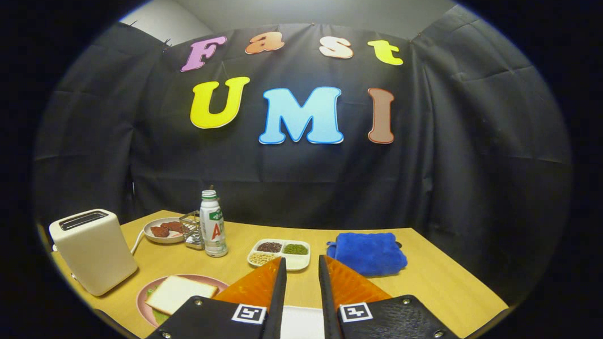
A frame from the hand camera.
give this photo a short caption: gripper over a breakfast table
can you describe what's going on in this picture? a two-fingered gripper with orange parts and black-and-white markers reaches over a light wooden table in front of a black curtain with colourful letters spelling "fast umi". on the table are a white toaster, a bottle, a plate with bread on it, another dish of food, a divided dish with small beans or grains, and a blue cloth.
Which sits further from the lens, the folded blue cloth near x=368, y=252 or the spot at pixel x=327, y=75? Reply in plain English. That's the spot at pixel x=327, y=75.
Order the spot at pixel x=270, y=153 and the spot at pixel x=212, y=283 by distance to the camera: which is closest? Reply in plain English. I'd say the spot at pixel x=212, y=283.
please estimate depth for the spot at pixel x=324, y=214
No need to be exact. Reply in plain English. 77 cm, roughly.
In this image, which is closer: the tabletop near x=435, y=291 or the small bottle near x=213, y=231? Reply in plain English. The tabletop is closer to the camera.
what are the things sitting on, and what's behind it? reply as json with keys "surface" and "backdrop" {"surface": "light wooden table", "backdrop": "black fabric"}
